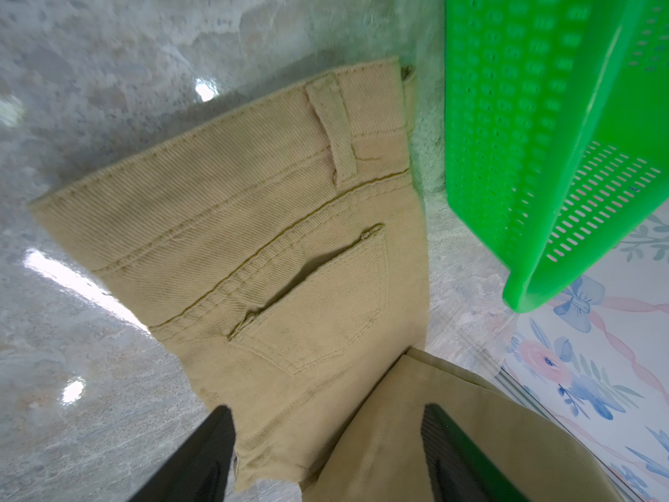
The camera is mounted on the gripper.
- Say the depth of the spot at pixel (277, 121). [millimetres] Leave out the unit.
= 124
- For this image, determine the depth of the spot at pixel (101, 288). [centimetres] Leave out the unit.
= 14.0
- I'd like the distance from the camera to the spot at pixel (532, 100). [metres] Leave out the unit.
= 0.121
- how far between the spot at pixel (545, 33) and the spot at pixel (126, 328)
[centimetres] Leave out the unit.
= 23.3
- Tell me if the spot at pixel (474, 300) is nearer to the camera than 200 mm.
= No.
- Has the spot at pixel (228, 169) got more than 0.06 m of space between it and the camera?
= Yes.
